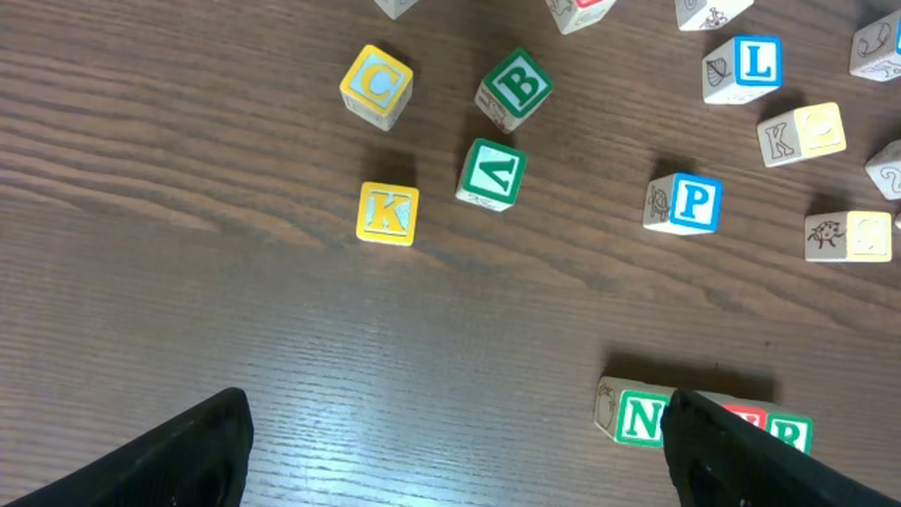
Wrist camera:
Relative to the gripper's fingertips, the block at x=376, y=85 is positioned 4.1 cm left, 4.6 cm up and 18.6 cm forward.
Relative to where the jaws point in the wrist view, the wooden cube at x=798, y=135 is 1.7 cm up.
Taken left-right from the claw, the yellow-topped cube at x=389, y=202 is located 3.3 cm left.
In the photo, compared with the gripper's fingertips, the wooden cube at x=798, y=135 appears higher.
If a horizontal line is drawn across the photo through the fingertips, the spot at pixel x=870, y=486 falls below it.
